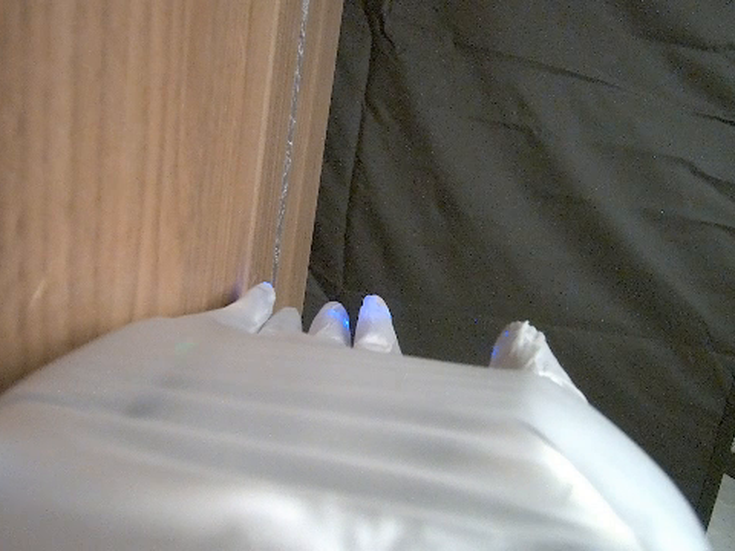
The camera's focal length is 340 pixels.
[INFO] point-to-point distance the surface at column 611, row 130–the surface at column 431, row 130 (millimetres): 301
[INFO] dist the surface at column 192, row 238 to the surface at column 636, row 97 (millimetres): 722
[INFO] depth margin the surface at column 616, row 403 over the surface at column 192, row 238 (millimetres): 479
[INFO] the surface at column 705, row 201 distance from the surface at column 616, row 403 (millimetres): 348
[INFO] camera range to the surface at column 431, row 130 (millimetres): 546
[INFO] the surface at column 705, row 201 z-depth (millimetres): 609
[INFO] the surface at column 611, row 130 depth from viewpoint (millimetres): 584
